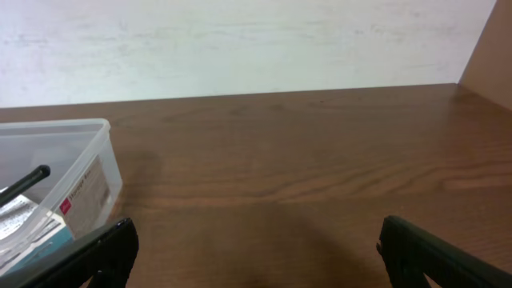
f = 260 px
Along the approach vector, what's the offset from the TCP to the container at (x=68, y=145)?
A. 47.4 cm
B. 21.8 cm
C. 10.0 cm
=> B
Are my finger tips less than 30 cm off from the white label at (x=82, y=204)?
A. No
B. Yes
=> B
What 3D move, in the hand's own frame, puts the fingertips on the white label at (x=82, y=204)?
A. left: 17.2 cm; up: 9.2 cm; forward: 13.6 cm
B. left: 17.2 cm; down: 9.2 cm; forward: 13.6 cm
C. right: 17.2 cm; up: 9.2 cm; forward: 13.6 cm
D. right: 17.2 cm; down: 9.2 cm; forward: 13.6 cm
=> B
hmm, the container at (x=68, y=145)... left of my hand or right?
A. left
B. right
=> A
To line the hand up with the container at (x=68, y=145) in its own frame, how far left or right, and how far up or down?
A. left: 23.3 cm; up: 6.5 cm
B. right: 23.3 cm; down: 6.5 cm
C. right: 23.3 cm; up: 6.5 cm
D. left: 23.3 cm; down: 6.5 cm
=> D
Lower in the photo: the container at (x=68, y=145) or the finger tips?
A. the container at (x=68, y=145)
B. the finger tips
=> B
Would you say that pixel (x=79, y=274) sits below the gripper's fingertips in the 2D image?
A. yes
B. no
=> A
